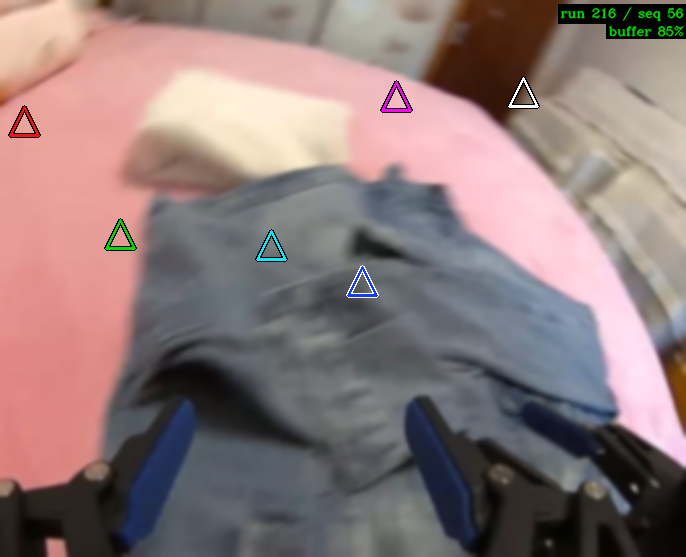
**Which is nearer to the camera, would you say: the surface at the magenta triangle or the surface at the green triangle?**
the surface at the green triangle

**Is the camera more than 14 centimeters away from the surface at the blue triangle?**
yes

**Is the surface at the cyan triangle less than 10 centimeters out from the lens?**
no

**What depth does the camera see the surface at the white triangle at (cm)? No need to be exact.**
263 centimeters

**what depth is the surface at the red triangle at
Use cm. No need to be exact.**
37 centimeters

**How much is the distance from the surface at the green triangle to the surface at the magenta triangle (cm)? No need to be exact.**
100 centimeters

